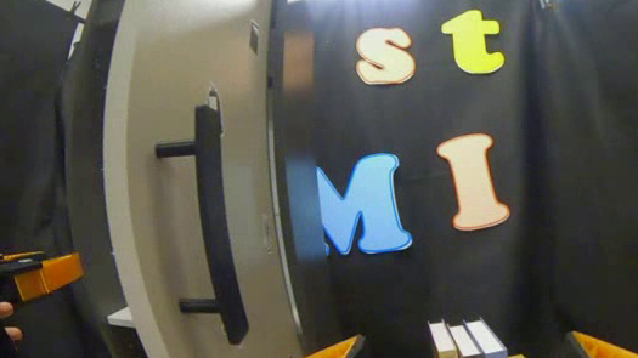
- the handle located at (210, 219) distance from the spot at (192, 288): 2 inches.
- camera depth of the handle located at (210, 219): 8 inches.
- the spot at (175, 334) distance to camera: 7 inches.
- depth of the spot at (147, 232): 7 inches.
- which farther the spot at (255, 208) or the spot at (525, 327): The spot at (525, 327).
